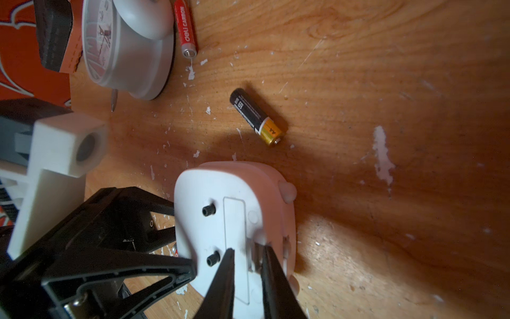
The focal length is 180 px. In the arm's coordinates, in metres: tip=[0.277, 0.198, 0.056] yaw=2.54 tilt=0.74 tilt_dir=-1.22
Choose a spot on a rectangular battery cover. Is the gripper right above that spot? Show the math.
Rectangular battery cover: at (234, 220)
Going straight down, the gripper lands at: (254, 254)
Error right in the picture ≈ -0.013 m
Error up in the picture ≈ 0.015 m
Picture right, in the arm's axes = (cos(yaw), sin(yaw)) = (cos(2.54), sin(2.54)) = (-0.824, 0.566)
Picture up, in the arm's axes = (-sin(yaw), cos(yaw)) = (-0.566, -0.824)
Move = error right × picture right + error up × picture up = -0.013 × (-0.824, 0.566) + 0.015 × (-0.566, -0.824) = (0.002, -0.020) m
New position = tip + move = (0.277, 0.198) + (0.002, -0.020) = (0.279, 0.178) m
Distance to move = √(0.002² + (-0.020)²) = 0.02010 m
Lined up (within 0.02 m)? 0.02010 ≥ 0.02, so no
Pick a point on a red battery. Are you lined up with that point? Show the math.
Red battery: at (186, 27)
Going straight down, the gripper lands at: (254, 254)
Error right in the picture ≈ -0.097 m
Error up in the picture ≈ 0.157 m
Picture right, in the arm's axes = (cos(yaw), sin(yaw)) = (cos(2.54), sin(2.54)) = (-0.824, 0.566)
Picture up, in the arm's axes = (-sin(yaw), cos(yaw)) = (-0.566, -0.824)
Move = error right × picture right + error up × picture up = -0.097 × (-0.824, 0.566) + 0.157 × (-0.566, -0.824) = (-0.009, -0.184) m
New position = tip + move = (0.277, 0.198) + (-0.009, -0.184) = (0.268, 0.014) m
Distance to move = √((-0.009)² + (-0.184)²) = 0.184 m
Lined up (within 0.02 m)? 0.184 ≥ 0.02, so no
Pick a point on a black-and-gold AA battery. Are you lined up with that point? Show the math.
Black-and-gold AA battery: at (256, 117)
Going straight down, the gripper lands at: (254, 254)
Error right in the picture ≈ -0.017 m
Error up in the picture ≈ 0.074 m
Picture right, in the arm's axes = (cos(yaw), sin(yaw)) = (cos(2.54), sin(2.54)) = (-0.824, 0.566)
Picture up, in the arm's axes = (-sin(yaw), cos(yaw)) = (-0.566, -0.824)
Move = error right × picture right + error up × picture up = -0.017 × (-0.824, 0.566) + 0.074 × (-0.566, -0.824) = (-0.028, -0.071) m
New position = tip + move = (0.277, 0.198) + (-0.028, -0.071) = (0.249, 0.127) m
Distance to move = √((-0.028)² + (-0.071)²) = 0.076 m
Lined up (within 0.02 m)? 0.076 ≥ 0.02, so no
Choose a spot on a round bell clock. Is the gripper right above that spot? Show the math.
Round bell clock: at (124, 47)
Going straight down, the gripper lands at: (254, 254)
Error right in the picture ≈ -0.141 m
Error up in the picture ≈ 0.140 m
Picture right, in the arm's axes = (cos(yaw), sin(yaw)) = (cos(2.54), sin(2.54)) = (-0.824, 0.566)
Picture up, in the arm's axes = (-sin(yaw), cos(yaw)) = (-0.566, -0.824)
Move = error right × picture right + error up × picture up = -0.141 × (-0.824, 0.566) + 0.140 × (-0.566, -0.824) = (0.037, -0.195) m
New position = tip + move = (0.277, 0.198) + (0.037, -0.195) = (0.314, 0.003) m
Distance to move = √(0.037² + (-0.195)²) = 0.198 m
Lined up (within 0.02 m)? 0.198 ≥ 0.02, so no
